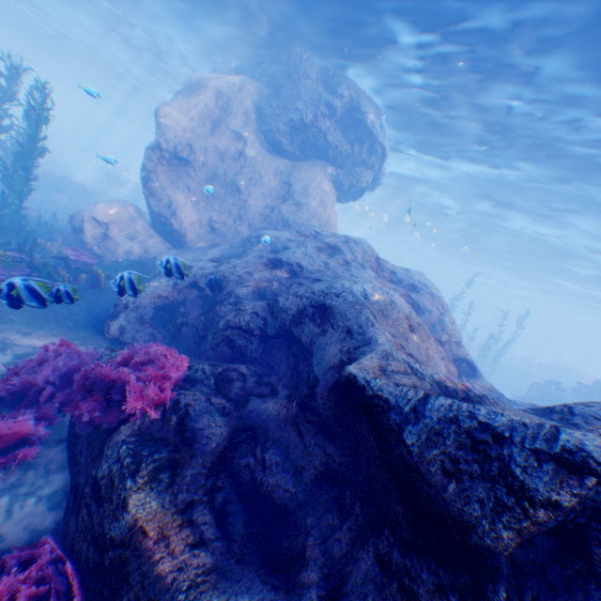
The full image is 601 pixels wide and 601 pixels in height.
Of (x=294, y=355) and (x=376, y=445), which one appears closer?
(x=376, y=445)

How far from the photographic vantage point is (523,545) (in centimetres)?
220

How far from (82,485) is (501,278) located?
5354 centimetres

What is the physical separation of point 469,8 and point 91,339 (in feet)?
44.2

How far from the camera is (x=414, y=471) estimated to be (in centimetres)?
263

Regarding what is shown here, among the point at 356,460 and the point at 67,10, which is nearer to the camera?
the point at 356,460

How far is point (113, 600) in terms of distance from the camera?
2.69 meters

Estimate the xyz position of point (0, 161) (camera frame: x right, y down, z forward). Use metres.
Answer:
(-12.41, -5.73, 12.43)

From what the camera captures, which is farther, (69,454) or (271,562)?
(69,454)

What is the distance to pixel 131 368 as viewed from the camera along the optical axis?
396cm

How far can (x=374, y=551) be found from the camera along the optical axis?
2.83 metres

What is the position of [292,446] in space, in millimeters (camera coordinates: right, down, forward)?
(-108, 1972, 4059)

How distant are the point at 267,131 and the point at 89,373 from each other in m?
13.2

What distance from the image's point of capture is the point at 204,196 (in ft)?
42.8

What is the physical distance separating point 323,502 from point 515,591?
1901 millimetres

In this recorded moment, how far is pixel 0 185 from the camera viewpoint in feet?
45.0

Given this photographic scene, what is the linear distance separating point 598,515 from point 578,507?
21 cm

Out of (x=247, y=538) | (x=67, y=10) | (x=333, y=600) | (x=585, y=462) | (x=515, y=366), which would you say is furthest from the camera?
(x=515, y=366)

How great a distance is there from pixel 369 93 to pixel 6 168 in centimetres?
1503

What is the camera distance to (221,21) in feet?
46.5

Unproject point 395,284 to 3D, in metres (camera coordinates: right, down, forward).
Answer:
(3.27, -0.56, 10.30)

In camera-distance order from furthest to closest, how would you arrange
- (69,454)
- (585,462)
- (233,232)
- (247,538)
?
(233,232) → (69,454) → (247,538) → (585,462)

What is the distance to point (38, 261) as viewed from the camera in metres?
7.93
